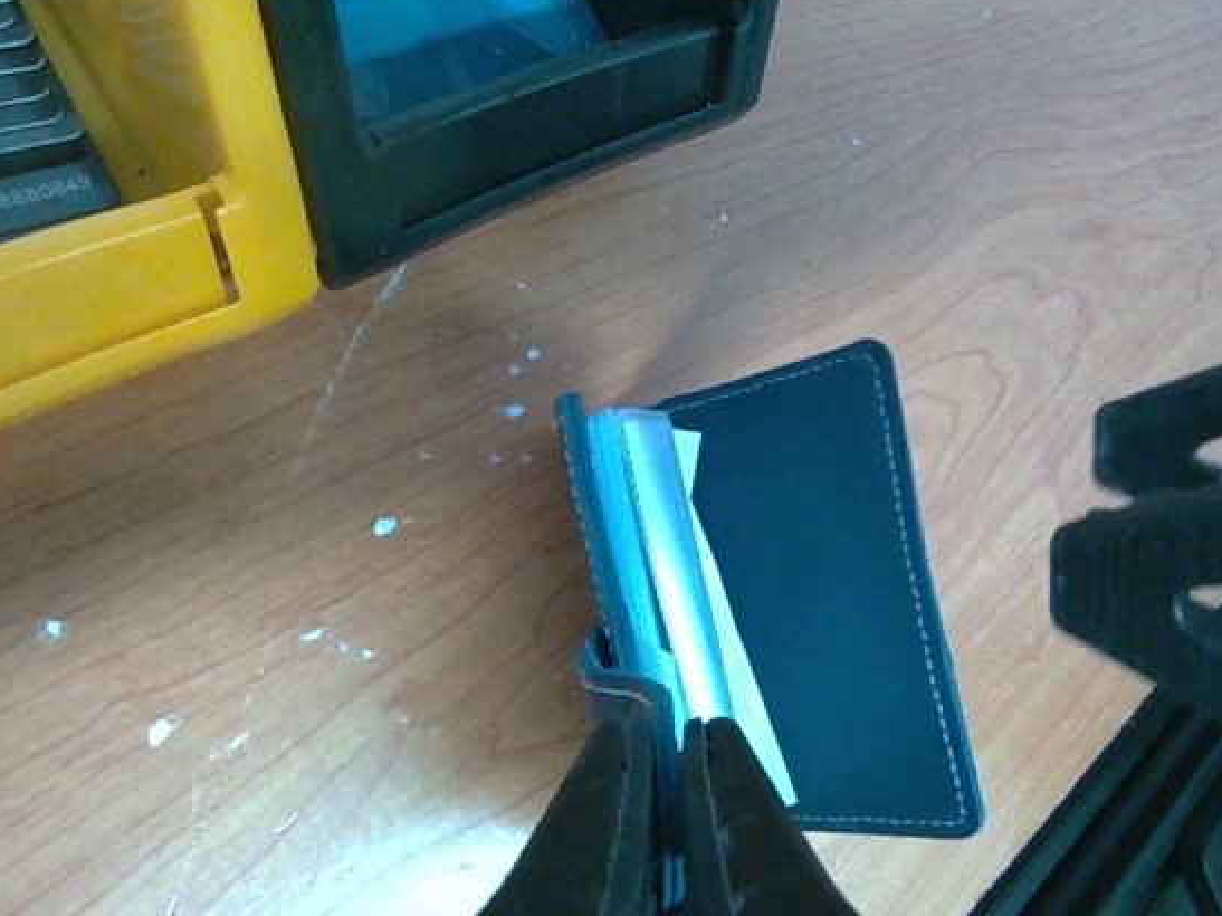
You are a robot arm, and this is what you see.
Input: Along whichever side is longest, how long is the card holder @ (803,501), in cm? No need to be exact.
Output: My estimate is 10 centimetres.
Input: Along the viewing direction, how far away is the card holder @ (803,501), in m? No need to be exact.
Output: The card holder @ (803,501) sits about 0.19 metres away.
